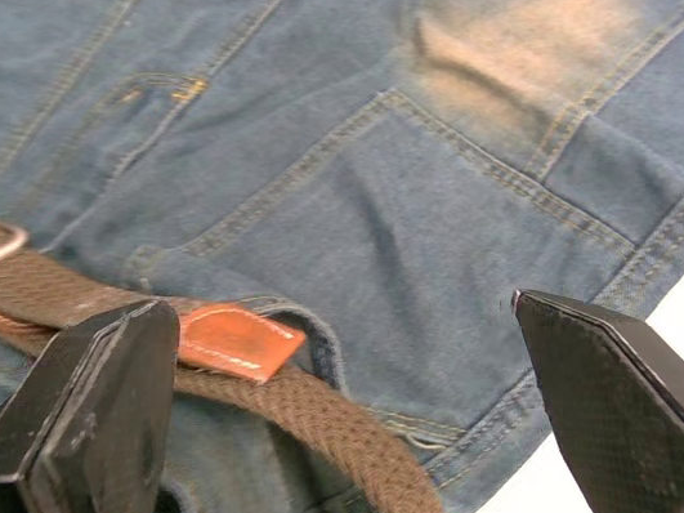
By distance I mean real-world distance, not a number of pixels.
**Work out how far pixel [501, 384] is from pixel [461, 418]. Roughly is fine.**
2 cm

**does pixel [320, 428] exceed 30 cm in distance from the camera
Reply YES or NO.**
NO

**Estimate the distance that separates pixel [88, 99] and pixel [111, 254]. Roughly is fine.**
11 cm

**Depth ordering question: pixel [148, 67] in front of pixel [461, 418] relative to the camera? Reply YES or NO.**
NO

